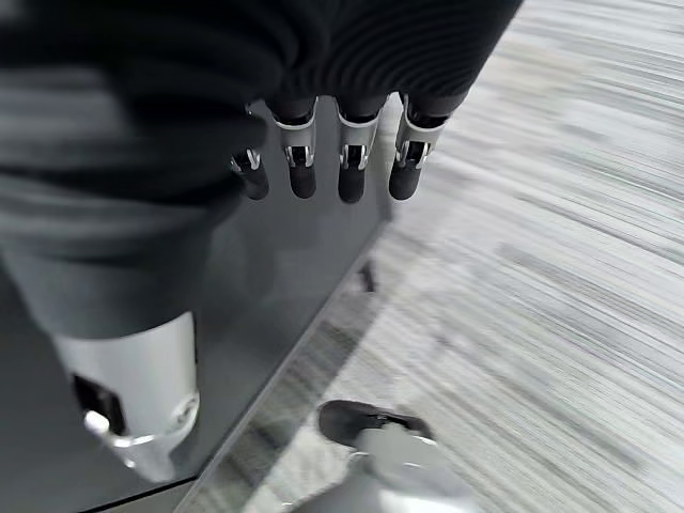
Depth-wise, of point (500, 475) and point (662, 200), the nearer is point (500, 475).
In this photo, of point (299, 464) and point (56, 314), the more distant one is point (299, 464).
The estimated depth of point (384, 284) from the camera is 649 millimetres.
